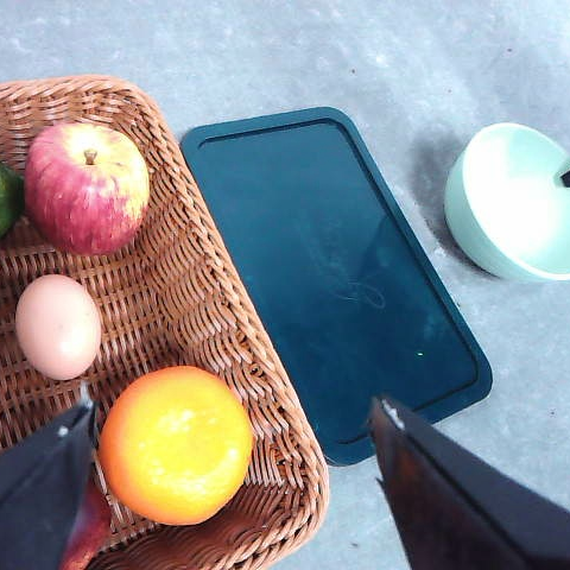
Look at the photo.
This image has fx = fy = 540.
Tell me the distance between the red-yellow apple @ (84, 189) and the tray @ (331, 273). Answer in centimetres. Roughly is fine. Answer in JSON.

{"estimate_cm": 20}

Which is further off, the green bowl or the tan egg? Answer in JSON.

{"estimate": "green bowl"}

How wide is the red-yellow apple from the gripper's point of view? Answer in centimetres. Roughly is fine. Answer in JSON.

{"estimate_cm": 7}

